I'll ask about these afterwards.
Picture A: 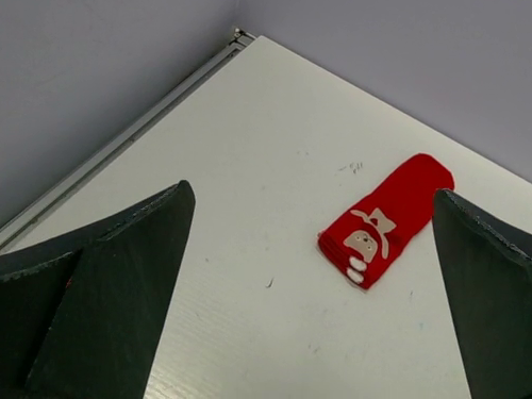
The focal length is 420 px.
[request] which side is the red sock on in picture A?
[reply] right
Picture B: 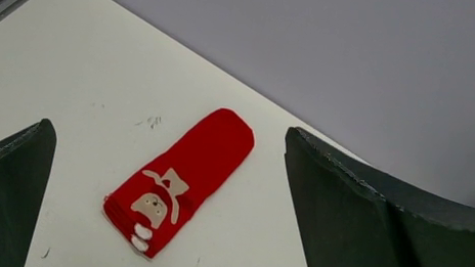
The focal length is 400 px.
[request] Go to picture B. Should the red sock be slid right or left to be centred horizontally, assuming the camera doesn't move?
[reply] right
